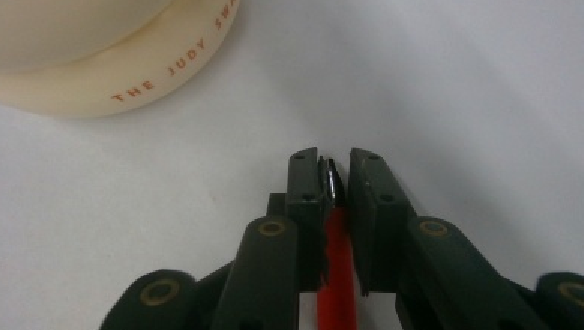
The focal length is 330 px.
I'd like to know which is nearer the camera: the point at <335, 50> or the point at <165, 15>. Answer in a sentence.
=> The point at <165, 15> sits closer.
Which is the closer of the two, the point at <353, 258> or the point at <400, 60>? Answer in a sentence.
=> I'd say the point at <353, 258>.
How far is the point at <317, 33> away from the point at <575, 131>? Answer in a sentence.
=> The distance is about 10.1 centimeters.
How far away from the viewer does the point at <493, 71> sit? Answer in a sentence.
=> It's roughly 11.9 centimeters from the lens.
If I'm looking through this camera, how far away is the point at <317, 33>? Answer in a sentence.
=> I'd say 12.3 centimeters.
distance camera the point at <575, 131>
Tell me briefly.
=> Looks like 11.5 centimeters.
